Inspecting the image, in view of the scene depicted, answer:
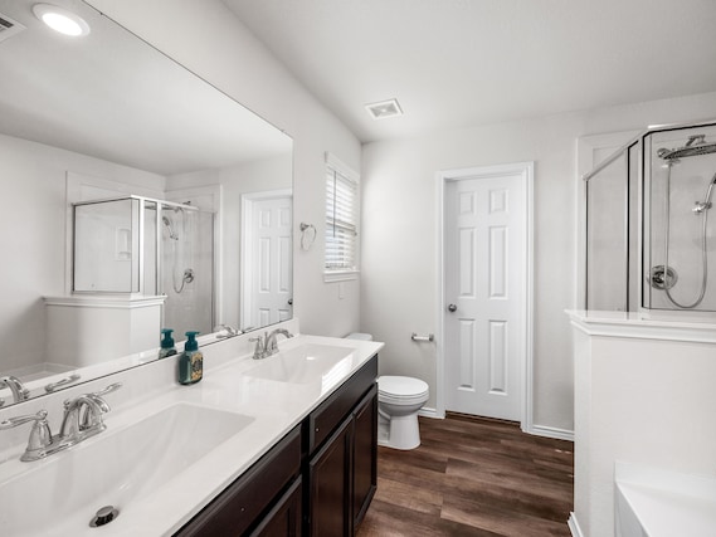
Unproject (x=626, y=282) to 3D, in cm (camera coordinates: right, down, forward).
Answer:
(151, 8, 175)

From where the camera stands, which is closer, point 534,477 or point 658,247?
point 658,247

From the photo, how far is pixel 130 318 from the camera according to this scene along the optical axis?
3.72ft

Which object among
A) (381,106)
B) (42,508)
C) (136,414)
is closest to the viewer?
(42,508)

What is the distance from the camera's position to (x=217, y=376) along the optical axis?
4.34 ft

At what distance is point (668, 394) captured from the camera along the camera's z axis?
4.23 feet

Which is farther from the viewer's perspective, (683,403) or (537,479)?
(537,479)

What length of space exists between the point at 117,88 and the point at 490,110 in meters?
2.34

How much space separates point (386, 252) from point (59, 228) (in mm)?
2329

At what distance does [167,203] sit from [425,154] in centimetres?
223

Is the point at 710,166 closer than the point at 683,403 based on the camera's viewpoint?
No

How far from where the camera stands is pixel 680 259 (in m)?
1.49

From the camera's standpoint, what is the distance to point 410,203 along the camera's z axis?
291cm

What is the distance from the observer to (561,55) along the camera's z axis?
5.91ft

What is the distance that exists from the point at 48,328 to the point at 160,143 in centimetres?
73

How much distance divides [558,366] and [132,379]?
8.98ft

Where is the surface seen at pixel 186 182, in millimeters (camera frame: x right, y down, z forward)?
(-702, -353, 1355)

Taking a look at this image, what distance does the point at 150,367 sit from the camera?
3.77 feet

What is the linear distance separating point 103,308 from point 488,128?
283 centimetres

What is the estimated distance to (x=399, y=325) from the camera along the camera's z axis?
116 inches

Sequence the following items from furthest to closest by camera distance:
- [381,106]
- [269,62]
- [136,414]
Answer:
[381,106]
[269,62]
[136,414]

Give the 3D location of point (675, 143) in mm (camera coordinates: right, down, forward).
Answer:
(1526, -598, 1484)

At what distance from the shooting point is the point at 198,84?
4.49 ft
